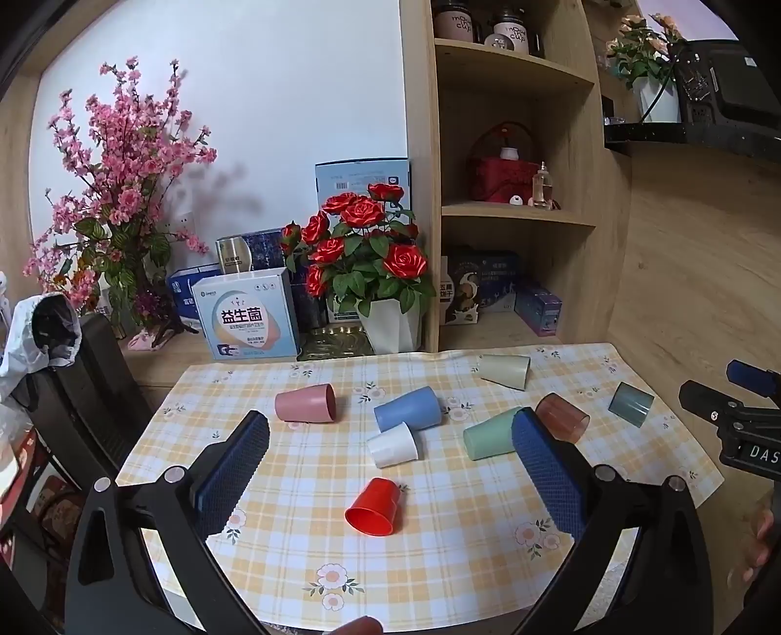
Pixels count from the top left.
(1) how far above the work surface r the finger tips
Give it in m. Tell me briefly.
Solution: The fingertips are 0.312m off the work surface.
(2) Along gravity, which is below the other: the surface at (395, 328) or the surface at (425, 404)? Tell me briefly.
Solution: The one that's lower is the surface at (425, 404).
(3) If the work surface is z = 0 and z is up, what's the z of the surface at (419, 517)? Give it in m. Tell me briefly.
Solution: Measured up from the work surface, the surface at (419, 517) is at 0.000m.
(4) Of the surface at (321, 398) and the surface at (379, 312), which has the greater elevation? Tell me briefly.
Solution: The one that's higher is the surface at (379, 312).
